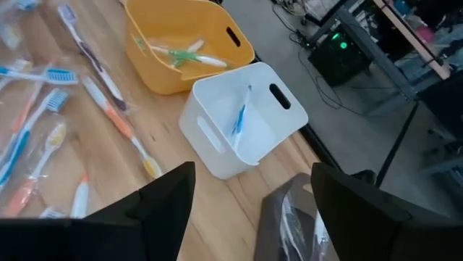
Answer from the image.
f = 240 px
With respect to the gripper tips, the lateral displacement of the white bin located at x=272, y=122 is seven centimetres right.
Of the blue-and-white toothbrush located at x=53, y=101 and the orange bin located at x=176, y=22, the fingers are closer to the blue-and-white toothbrush.
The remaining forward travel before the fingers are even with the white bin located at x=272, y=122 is thirty-five centimetres.
